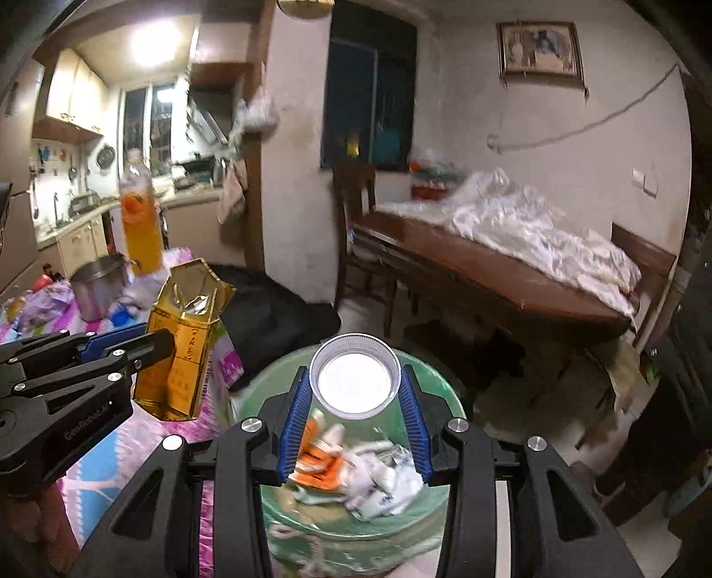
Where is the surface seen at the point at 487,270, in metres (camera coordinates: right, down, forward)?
(0.312, -0.077, 0.589)

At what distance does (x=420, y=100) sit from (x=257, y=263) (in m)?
1.764

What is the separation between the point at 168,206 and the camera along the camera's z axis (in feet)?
4.239

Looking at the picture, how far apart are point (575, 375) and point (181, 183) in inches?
122.79

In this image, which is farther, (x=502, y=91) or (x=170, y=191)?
(x=170, y=191)

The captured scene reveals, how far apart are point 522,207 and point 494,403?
1.014 m

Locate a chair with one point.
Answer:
[356,209]

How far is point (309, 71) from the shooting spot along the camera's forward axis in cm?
112.1

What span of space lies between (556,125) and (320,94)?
1424 millimetres

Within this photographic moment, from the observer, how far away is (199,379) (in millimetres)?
153

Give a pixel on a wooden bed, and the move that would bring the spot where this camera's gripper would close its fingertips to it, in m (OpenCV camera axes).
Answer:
[490,275], offset (0.305, -0.099, 0.438)

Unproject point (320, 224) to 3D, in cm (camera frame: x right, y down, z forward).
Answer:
(-22.2, -49.7, 165.8)

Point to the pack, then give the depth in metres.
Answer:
[183,338], 0.156 metres

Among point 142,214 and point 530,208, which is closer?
point 142,214

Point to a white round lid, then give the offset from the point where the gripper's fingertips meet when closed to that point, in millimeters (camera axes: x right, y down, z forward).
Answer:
(355, 375), offset (-1, -1, 1)

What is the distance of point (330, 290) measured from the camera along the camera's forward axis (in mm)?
1932

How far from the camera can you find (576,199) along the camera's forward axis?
43.13 inches

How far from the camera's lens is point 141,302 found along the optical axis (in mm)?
392

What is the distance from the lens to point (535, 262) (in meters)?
0.637

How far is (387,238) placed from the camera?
770mm

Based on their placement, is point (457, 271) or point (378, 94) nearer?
point (457, 271)
